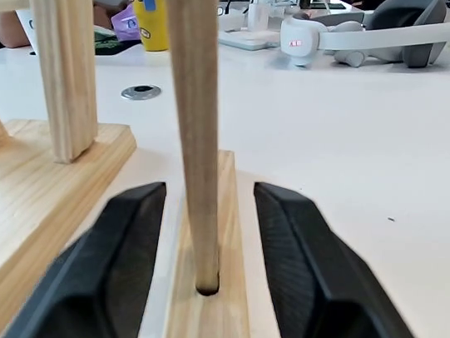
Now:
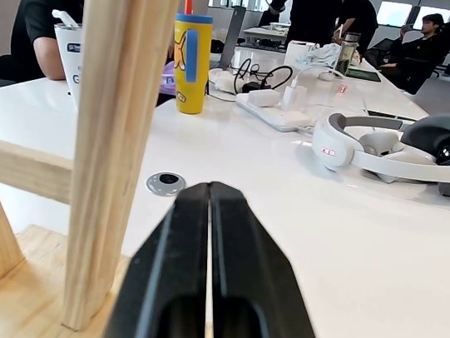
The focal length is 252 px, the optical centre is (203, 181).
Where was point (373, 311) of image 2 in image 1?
[347, 137]
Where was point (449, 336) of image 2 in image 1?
[422, 142]
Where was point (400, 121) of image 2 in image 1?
[362, 13]
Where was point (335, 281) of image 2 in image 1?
[311, 126]
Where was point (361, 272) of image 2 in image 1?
[334, 118]
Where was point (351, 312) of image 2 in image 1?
[327, 140]
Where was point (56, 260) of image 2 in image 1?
[42, 133]
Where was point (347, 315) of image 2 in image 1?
[323, 142]
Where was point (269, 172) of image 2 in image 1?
[242, 75]
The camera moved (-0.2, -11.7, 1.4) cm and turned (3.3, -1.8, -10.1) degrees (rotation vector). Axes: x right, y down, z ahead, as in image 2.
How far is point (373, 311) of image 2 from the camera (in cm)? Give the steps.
Same point in image 1: (347, 137)
Lens distortion: small
Without the rotation = (347, 137) rotated by (-3.3, 1.8, 10.1) degrees = (361, 178)
Shift in y = 178 - 311 = -133 px
Pixels from centre = 178 - 181 = -3 px
Depth = (focal length × move down - pixels from centre × move ahead) / shift = (252 × (-11.7) - (-3) × 1.4) / (-133) = (-2948.4 - (-4.2)) / (-133) = -2944.2 / (-133) = 22.1 cm
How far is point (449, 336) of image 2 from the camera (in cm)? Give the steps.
Same point in image 1: (422, 142)
Lens distortion: too large to triangulate
Depth ≈ 20.6 cm
